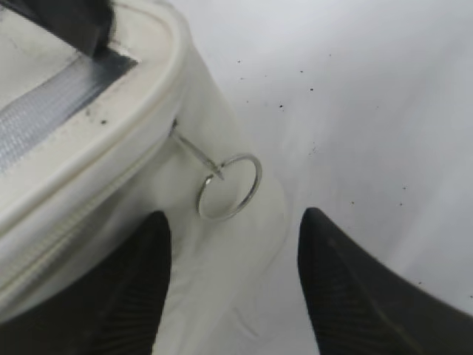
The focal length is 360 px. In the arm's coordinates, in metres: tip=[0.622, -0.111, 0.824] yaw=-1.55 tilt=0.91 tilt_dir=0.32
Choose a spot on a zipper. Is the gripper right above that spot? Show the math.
Zipper: at (66, 229)
Spot straight below the gripper: (283, 270)
Gap right in the picture ≈ -0.031 m
Gap up in the picture ≈ -0.003 m
Picture right, in the arm's axes = (cos(yaw), sin(yaw)) = (cos(-1.55), sin(-1.55)) = (0.021, -1.000)
Picture up, in the arm's axes = (-sin(yaw), cos(yaw)) = (1.000, 0.021)
Move = gap right × picture right + gap up × picture up = -0.031 × (0.021, -1.000) + (-0.003) × (1.000, 0.021) = (-0.004, 0.031) m
Goal = tip + move = (0.622, -0.111) + (-0.004, 0.031) = (0.618, -0.080) m
Length of the move = √((-0.004)² + 0.031²) = 0.031 m
Lined up (within 0.02 m)? 0.031 ≥ 0.02, so no
